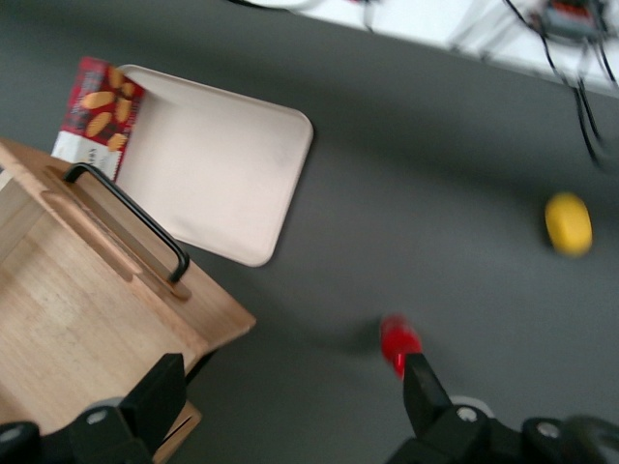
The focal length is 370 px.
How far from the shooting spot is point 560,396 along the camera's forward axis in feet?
1.860

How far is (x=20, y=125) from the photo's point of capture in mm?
694

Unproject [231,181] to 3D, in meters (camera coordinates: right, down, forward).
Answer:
(-0.142, -0.088, 0.643)

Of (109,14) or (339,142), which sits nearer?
(339,142)

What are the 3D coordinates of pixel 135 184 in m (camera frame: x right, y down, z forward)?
(-0.318, -0.086, 0.662)

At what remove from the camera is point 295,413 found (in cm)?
61.5

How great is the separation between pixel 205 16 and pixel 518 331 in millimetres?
751

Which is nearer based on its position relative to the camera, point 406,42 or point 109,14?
point 406,42

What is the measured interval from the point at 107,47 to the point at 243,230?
16.88 inches

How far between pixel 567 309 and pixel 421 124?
0.370 metres

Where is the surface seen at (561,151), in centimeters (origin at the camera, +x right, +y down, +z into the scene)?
(39.0, -12.8, 58.1)

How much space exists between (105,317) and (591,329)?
0.673 m

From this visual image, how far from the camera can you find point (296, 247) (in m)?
0.627

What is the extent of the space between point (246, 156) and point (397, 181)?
259 mm

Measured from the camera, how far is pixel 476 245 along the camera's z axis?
59.1 centimetres

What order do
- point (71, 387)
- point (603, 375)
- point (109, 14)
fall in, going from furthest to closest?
point (109, 14) > point (603, 375) > point (71, 387)

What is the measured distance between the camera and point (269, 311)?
2.060ft

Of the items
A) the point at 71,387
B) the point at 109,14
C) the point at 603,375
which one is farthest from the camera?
the point at 109,14

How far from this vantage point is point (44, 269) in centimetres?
41.4

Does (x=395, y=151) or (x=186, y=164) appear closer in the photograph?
(x=395, y=151)

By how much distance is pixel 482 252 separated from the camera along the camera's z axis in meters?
0.590

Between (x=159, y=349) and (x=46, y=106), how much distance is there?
578mm

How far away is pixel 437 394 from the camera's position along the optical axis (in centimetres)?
10.7
